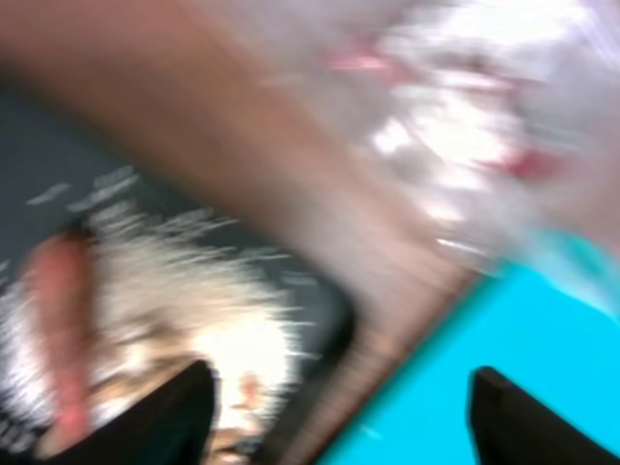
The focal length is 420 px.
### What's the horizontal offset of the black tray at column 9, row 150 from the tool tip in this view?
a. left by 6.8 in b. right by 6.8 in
a

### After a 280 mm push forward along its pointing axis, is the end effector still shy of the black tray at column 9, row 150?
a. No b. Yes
a

